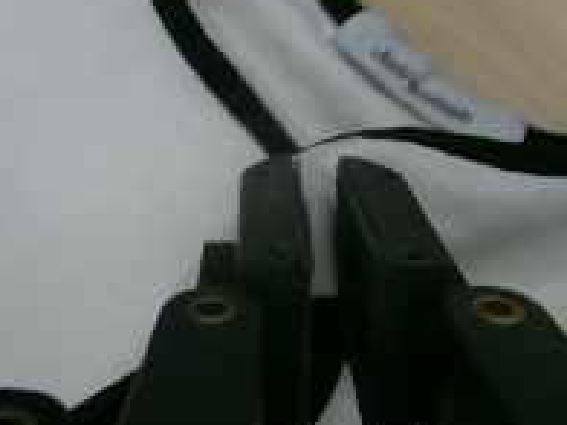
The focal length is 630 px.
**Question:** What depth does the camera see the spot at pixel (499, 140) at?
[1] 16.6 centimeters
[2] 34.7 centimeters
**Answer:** 1

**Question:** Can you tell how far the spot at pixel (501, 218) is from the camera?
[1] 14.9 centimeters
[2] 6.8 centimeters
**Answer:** 1

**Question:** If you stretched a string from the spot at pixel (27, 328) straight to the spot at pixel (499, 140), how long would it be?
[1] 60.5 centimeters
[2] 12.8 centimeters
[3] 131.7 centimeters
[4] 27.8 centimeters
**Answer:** 2

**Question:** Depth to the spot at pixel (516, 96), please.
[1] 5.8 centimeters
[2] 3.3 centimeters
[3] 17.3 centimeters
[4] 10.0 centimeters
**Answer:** 3

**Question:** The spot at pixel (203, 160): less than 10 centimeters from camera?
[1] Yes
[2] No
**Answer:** 2

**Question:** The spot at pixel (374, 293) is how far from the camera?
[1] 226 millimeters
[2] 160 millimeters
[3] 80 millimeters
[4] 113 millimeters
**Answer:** 3

